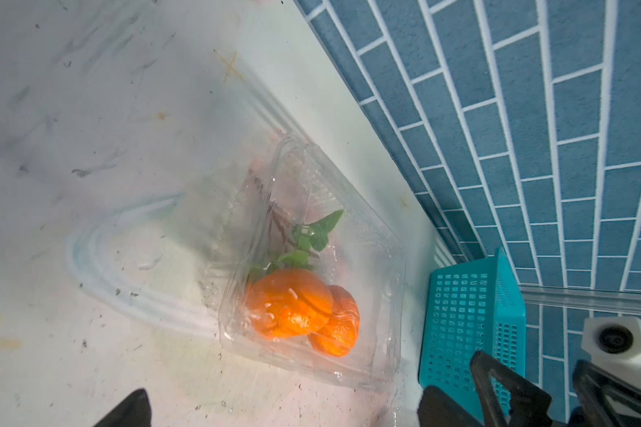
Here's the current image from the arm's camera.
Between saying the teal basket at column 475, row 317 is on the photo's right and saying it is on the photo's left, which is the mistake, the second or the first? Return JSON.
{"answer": "the second"}
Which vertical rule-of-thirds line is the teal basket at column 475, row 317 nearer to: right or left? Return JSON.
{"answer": "right"}
